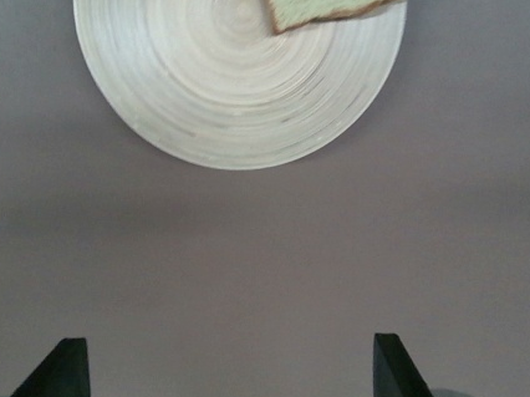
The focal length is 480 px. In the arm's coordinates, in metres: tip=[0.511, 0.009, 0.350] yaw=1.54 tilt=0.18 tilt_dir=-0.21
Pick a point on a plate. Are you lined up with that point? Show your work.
Plate: at (184, 31)
Going straight down, the gripper lands at: (263, 138)
Error right in the image ~ -0.076 m
Error up in the image ~ 0.105 m
Image right, in the arm's axes = (cos(yaw), sin(yaw)) = (cos(1.54), sin(1.54)) = (0.031, 1.000)
Image up, in the arm's axes = (-sin(yaw), cos(yaw)) = (-1.000, 0.031)
Move = error right * image right + error up * image up = -0.076 * (0.031, 1.000) + 0.105 * (-1.000, 0.031) = (-0.107, -0.073) m
Goal = tip + move = (0.511, 0.009) + (-0.107, -0.073) = (0.404, -0.064) m
Distance to move = sqrt((-0.107)**2 + (-0.073)**2) = 0.130 m
Lined up (within 0.02 m)? 0.130 >= 0.02, so no
